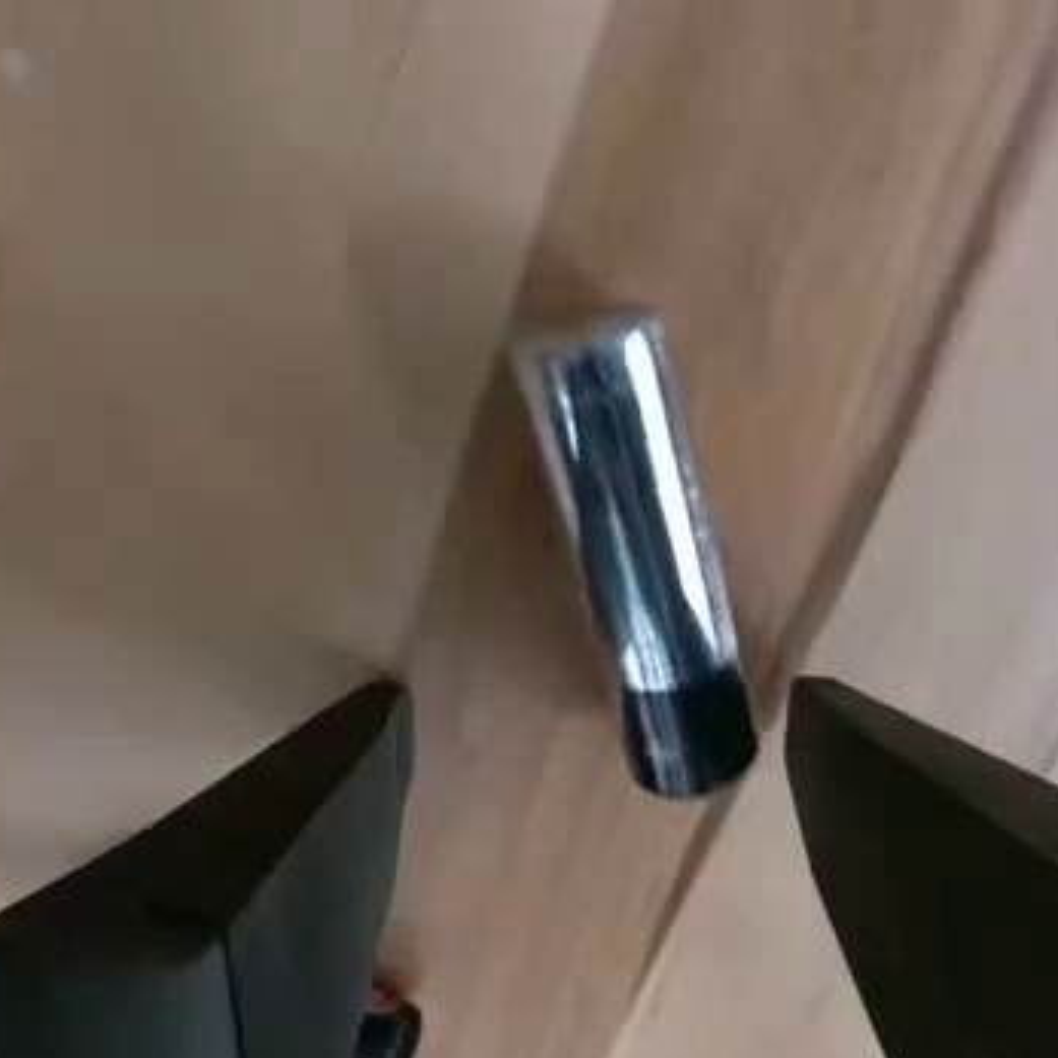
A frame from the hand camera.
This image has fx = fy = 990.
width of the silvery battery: 0.013 m
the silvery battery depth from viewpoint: 0.091 m
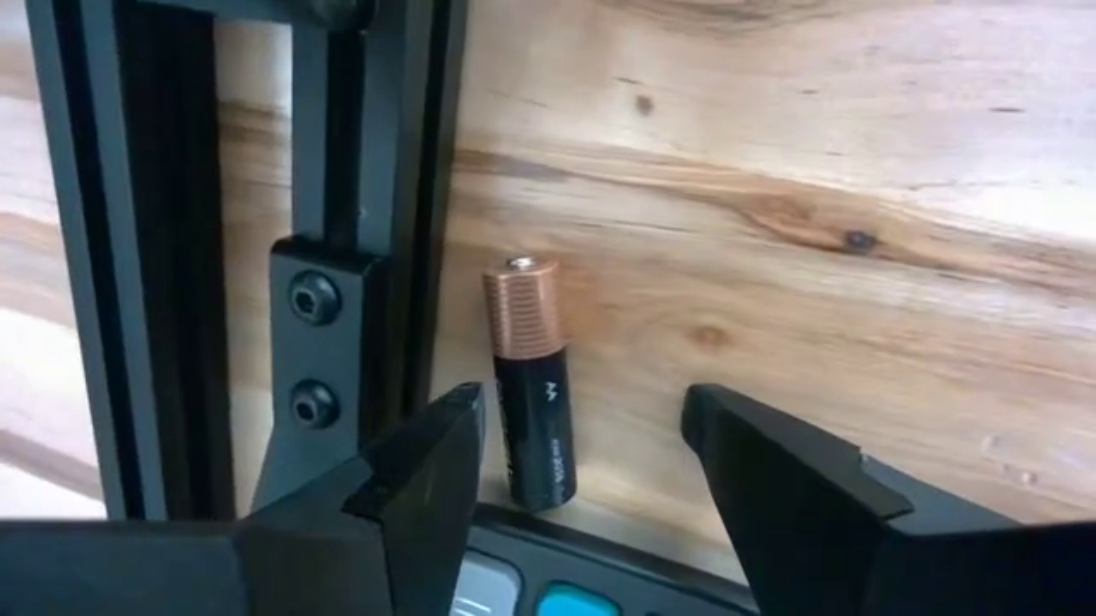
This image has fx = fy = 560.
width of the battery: 0.013 m
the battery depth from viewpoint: 0.100 m
